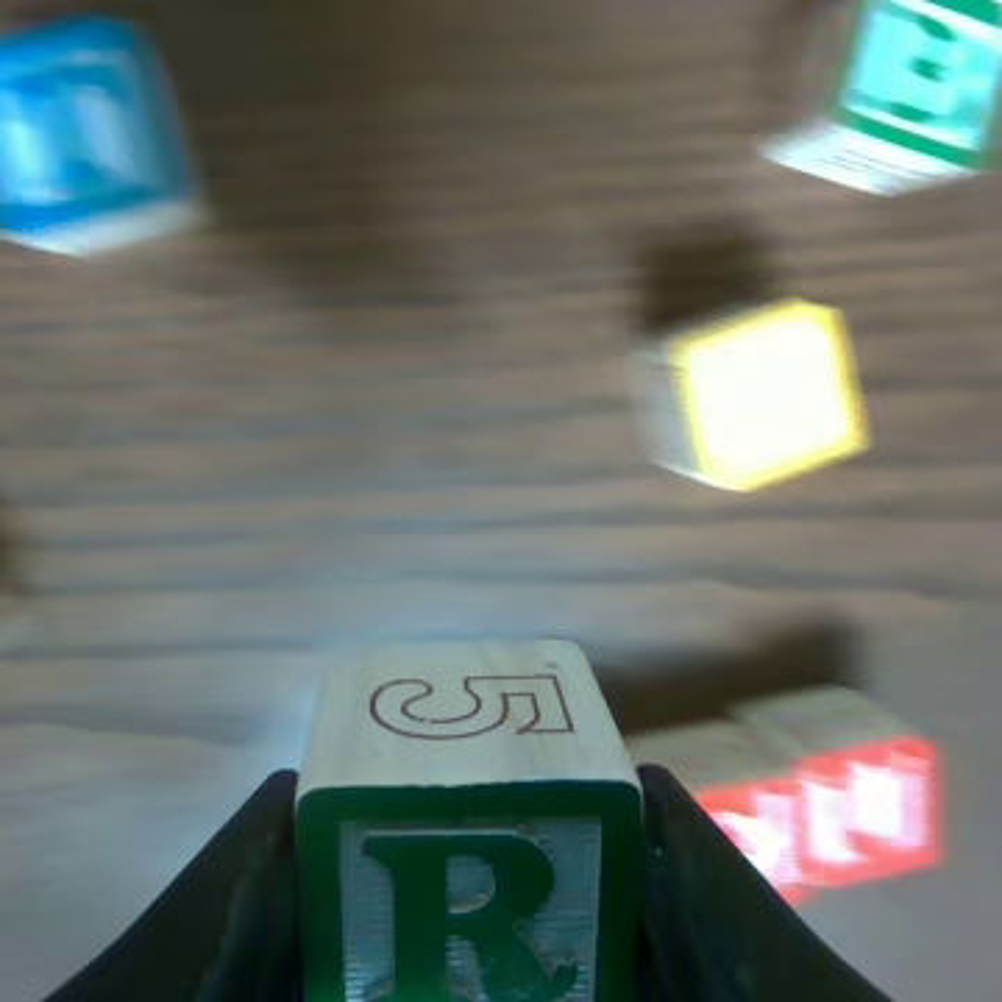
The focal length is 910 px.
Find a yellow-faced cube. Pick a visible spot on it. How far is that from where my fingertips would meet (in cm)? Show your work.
Where the fingertips would meet: at (442, 822), depth ≈ 9.5 cm
Yellow-faced cube: at (752, 385), depth ≈ 17.4 cm
Ahead = object depth - fingertip depth = 17.4 - 9.5 = 7.9 cm
Right of the fingertips ≈ 5.9 cm
Down from the fingertips ≈ -5.6 cm
Total distance = sqrt(ahead^2 + right^2 + down^2) = sqrt(7.9^2 + 5.9^2 + (-5.6)^2) = 11.3 cm
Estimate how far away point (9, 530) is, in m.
0.188
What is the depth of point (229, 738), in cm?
20.3
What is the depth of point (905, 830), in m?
0.196
